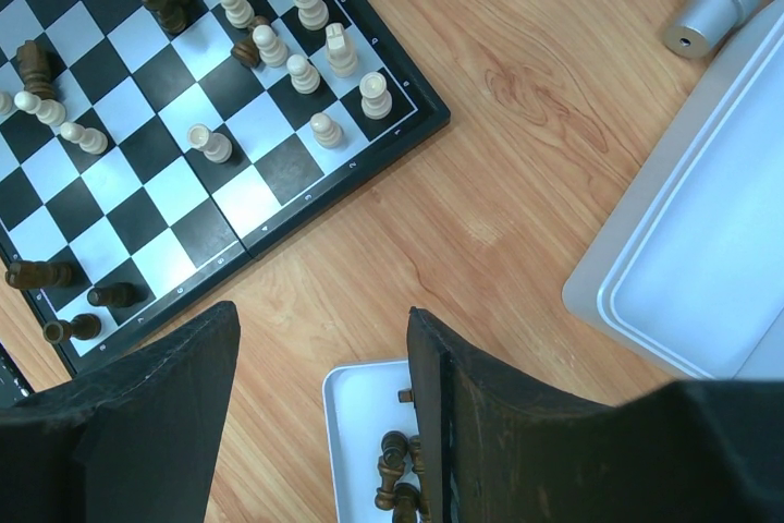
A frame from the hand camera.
Q1. Looking at this frame, how far are the fingertips from the board near [156, 218] (meters)? Just the number.
A1. 0.180

Q2. What's the distance between the gripper's fingertips and the white tray near [365, 411] (meters)? Just the number.
A2. 0.153

Q3. How much farther forward along the approach axis is the dark pawn near [83, 329] than the fingertips (meters)? Just the number.
A3. 0.065

